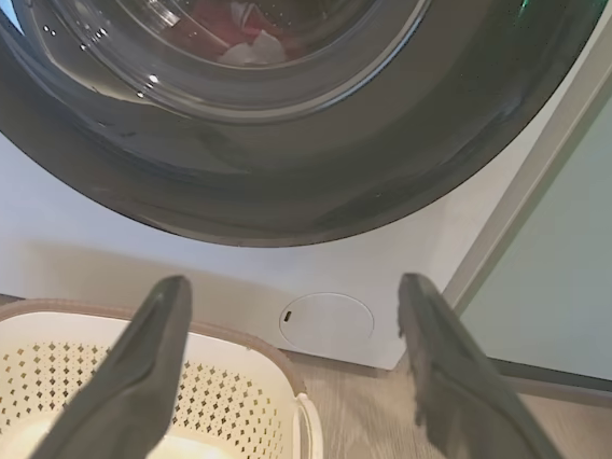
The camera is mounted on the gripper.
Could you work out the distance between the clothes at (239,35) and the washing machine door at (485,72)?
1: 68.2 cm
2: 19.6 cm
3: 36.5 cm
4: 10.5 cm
2
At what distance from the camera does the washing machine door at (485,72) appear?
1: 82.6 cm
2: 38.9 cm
2
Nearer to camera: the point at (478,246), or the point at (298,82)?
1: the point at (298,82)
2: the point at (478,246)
1
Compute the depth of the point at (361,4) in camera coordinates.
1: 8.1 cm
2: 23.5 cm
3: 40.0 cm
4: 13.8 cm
3
